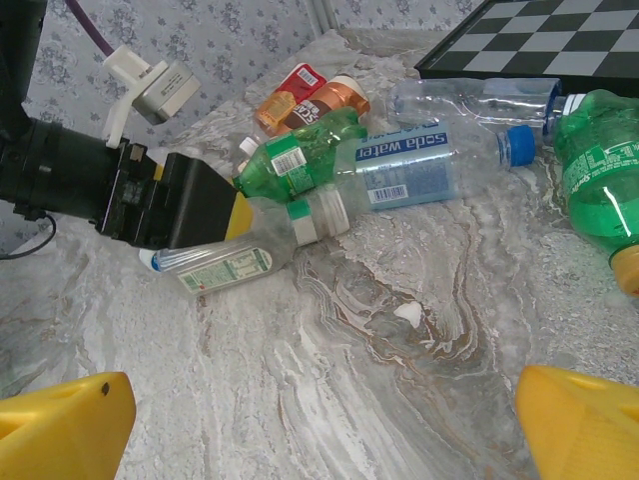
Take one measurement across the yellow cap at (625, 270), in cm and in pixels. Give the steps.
True span ~ 2.5 cm
Opposite edges: (625, 248), (625, 292)
Span in the image = 292 - 248 = 44 px
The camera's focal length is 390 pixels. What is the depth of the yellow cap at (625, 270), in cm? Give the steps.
Depth = focal length * true span / span in the image = 390 * 2.5 / 44 = 22.2 cm
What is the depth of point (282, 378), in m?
0.278
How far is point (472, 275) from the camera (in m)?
0.284
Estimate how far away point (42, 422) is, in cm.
6.7
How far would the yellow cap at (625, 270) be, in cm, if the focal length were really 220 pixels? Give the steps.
Depth = focal length * true span / span in the image = 220 * 2.5 / 44 = 12.5 cm
